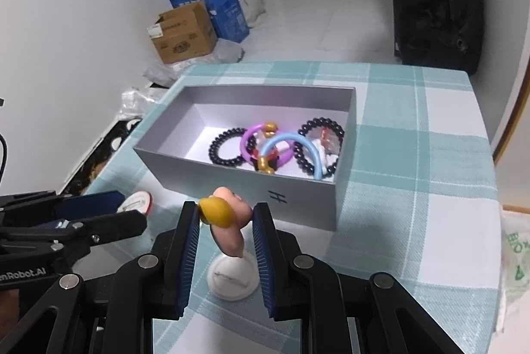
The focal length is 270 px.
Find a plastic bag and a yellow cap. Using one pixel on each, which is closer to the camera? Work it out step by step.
Plastic bag: at (226, 52), depth ≈ 122.1 cm
Yellow cap: at (216, 212), depth ≈ 11.3 cm
Comparison: 11.3 < 122.1
Closer: yellow cap
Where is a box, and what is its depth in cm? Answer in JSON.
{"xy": [183, 33], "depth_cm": 112.7}
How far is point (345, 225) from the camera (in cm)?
18.2
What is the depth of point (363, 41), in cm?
109.4
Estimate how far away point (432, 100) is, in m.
0.226
